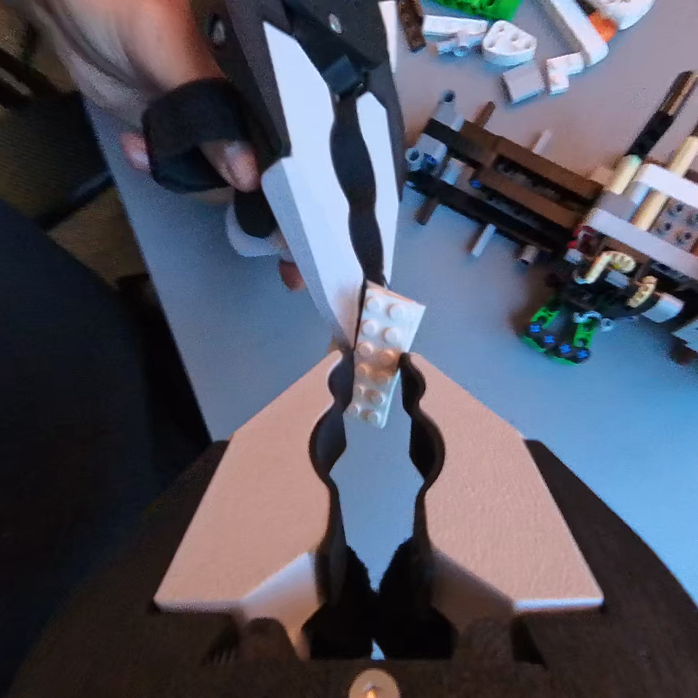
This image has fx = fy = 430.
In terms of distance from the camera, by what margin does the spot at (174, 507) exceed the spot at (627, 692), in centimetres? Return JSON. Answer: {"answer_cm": 3.3}
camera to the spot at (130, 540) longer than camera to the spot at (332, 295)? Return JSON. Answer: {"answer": false}
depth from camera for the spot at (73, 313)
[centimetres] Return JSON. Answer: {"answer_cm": 27.2}
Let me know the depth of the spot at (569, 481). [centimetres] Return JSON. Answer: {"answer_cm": 7.8}
